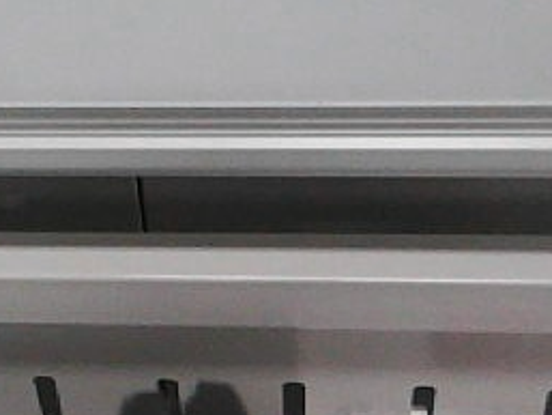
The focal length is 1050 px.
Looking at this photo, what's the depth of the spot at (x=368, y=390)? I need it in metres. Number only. 0.327
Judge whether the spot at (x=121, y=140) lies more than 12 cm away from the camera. yep
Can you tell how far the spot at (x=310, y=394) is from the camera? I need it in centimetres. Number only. 32.8
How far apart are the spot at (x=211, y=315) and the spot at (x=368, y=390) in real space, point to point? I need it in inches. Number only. 2.4
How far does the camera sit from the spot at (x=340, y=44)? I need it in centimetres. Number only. 25.6
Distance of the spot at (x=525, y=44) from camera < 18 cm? nope
